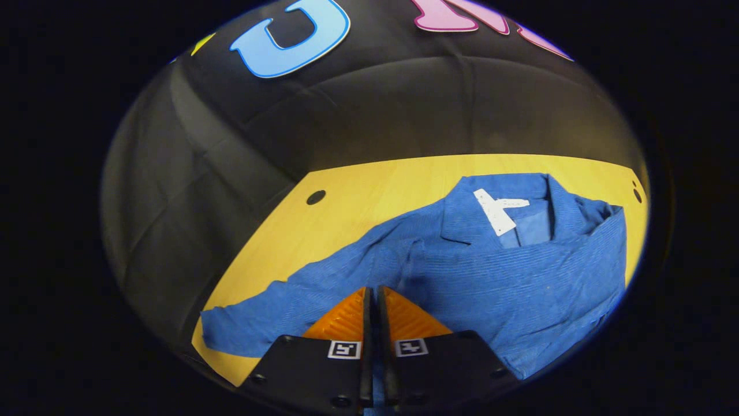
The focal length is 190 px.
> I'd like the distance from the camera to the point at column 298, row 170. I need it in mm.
568 millimetres.
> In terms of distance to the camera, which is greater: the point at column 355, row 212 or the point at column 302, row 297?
The point at column 355, row 212.
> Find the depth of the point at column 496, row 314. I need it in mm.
119 millimetres.
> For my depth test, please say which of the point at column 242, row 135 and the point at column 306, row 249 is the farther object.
The point at column 242, row 135.
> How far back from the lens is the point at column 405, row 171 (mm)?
386 millimetres.
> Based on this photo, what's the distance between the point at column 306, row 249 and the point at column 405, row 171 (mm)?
269 millimetres.
